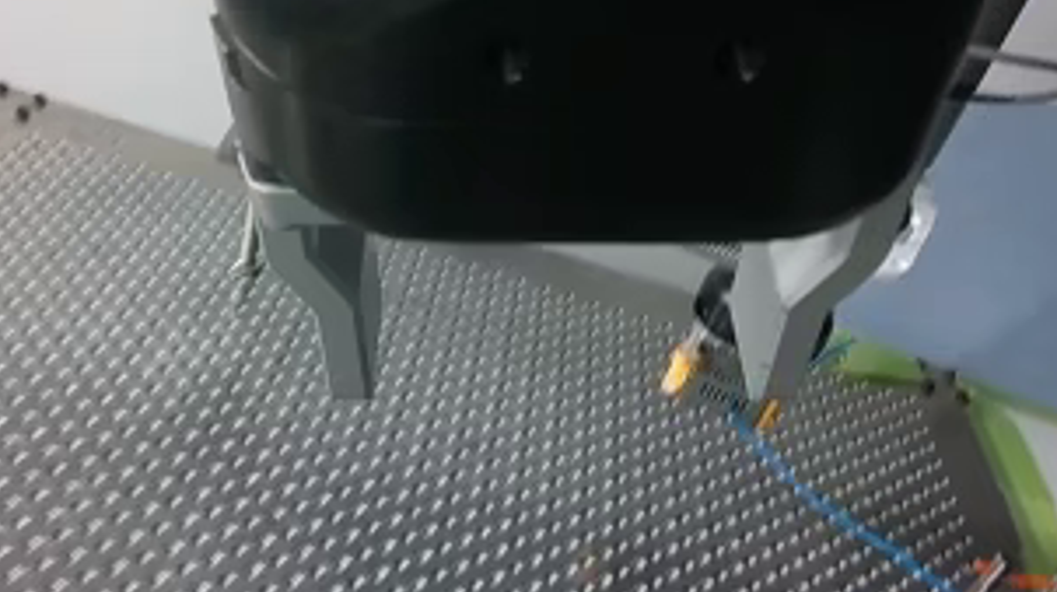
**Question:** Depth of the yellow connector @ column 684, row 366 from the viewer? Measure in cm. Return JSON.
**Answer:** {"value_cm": 60.7}

